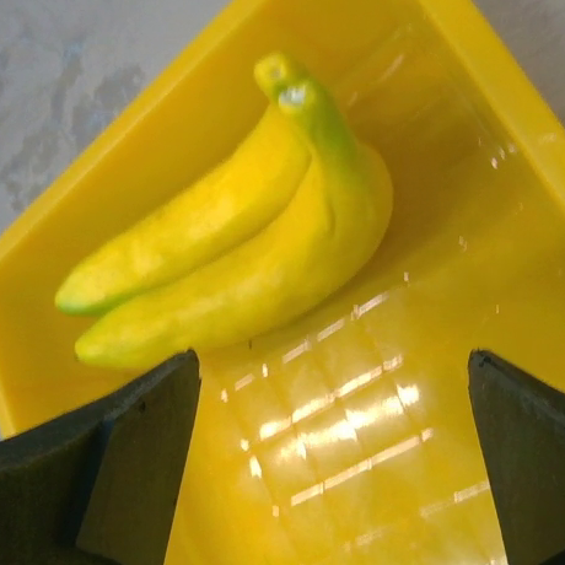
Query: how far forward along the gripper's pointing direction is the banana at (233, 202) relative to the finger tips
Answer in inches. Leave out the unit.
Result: 3.1
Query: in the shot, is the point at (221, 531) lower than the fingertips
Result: yes
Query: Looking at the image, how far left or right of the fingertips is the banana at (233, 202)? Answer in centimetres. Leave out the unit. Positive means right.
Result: -3.8
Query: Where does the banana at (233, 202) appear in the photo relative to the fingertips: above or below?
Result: above
